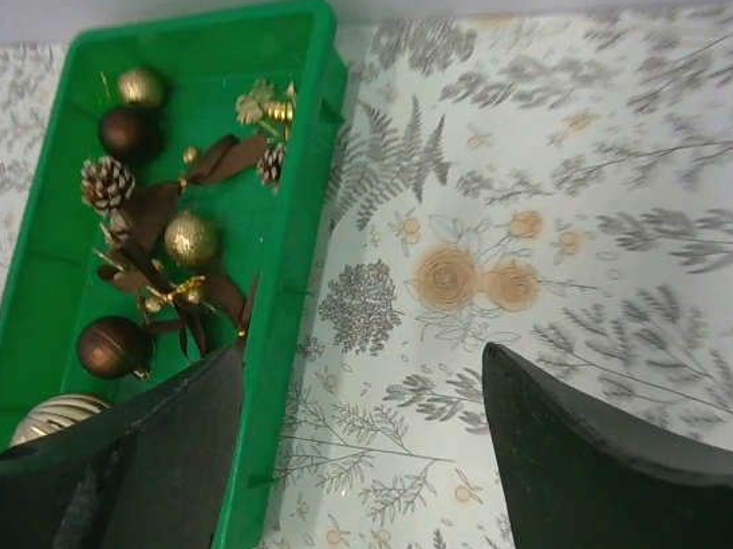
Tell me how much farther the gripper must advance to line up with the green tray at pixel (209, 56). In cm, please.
32.2 cm
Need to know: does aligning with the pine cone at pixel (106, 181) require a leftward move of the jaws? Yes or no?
yes
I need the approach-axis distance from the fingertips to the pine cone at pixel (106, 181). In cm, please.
25.2 cm
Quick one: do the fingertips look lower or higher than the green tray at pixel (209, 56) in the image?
lower
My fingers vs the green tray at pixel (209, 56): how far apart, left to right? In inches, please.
4.7 in left
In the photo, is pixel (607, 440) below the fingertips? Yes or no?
yes
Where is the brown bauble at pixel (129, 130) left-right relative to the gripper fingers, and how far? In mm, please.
184 mm left
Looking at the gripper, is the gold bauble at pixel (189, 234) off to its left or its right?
left
